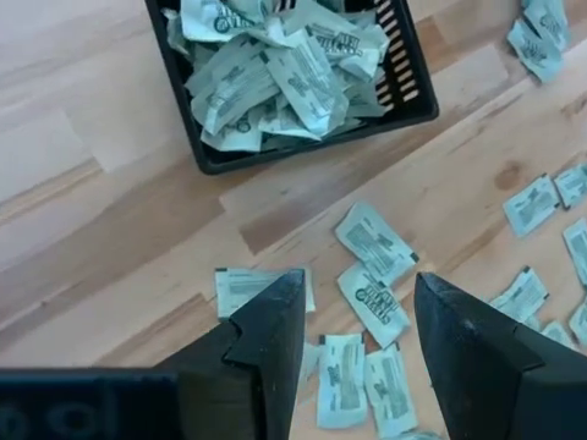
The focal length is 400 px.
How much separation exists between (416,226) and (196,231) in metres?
0.16

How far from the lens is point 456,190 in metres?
0.31

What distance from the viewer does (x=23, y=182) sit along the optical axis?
9.09 inches

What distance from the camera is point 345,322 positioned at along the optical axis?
0.910 ft

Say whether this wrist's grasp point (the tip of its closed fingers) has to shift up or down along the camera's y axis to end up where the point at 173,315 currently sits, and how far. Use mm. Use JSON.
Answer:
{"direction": "down", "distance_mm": 38}

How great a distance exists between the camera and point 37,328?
227mm

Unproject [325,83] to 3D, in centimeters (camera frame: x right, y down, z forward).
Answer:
(2.0, -8.3, 24.1)

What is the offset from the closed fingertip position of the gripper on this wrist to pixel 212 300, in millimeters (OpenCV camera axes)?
(-70, 30, 146)

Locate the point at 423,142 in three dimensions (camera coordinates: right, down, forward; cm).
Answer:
(10.4, -6.2, 30.8)

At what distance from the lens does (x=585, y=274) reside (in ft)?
1.14

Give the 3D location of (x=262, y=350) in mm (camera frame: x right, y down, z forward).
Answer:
(-5, 22, 68)

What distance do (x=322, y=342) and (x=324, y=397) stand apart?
0.04 meters

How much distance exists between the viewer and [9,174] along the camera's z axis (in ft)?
0.75

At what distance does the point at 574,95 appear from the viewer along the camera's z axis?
1.191 feet

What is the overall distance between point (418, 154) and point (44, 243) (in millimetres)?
256

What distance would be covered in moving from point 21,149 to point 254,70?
0.14m

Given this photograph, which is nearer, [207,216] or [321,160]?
[207,216]

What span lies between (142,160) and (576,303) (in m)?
0.38

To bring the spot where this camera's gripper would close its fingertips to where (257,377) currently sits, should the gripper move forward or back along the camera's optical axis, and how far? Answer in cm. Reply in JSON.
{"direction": "back", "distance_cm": 4.1}

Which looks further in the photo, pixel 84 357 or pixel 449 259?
pixel 449 259

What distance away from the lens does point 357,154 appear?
29.0cm

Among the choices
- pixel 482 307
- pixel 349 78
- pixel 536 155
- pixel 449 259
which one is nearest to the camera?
pixel 482 307

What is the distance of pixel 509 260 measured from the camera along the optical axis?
0.32 meters

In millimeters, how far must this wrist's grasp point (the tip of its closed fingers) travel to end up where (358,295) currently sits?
177

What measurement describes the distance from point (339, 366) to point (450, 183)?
16.7 centimetres

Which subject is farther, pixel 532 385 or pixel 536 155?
pixel 536 155

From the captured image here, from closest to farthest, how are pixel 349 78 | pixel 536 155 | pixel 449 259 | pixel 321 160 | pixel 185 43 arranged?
pixel 185 43 → pixel 349 78 → pixel 321 160 → pixel 449 259 → pixel 536 155
